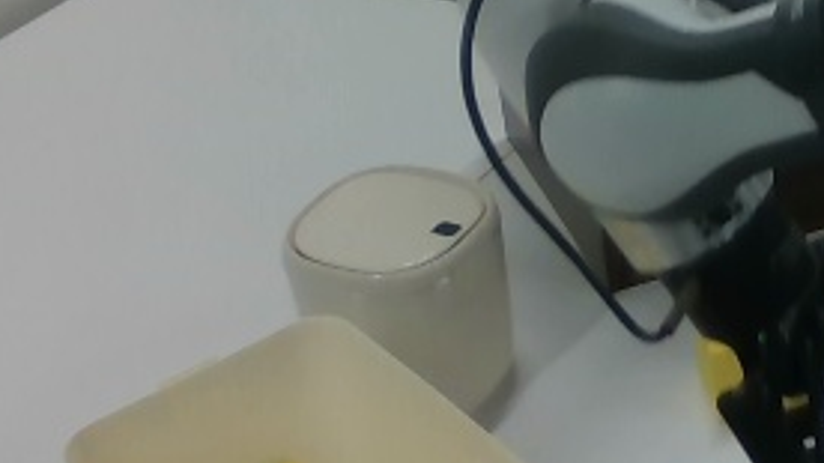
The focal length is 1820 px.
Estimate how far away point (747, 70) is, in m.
0.714
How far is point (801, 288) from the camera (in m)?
0.913
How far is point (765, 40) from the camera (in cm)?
70.8
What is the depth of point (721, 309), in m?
0.909
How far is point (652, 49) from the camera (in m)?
0.731
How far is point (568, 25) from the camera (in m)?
0.763
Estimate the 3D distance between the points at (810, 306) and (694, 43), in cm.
26.9
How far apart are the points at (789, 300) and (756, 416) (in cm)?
6.0
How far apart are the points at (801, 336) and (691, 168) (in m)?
0.216
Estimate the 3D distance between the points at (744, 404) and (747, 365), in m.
0.031
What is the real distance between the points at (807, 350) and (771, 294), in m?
0.042
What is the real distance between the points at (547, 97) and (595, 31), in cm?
3.5
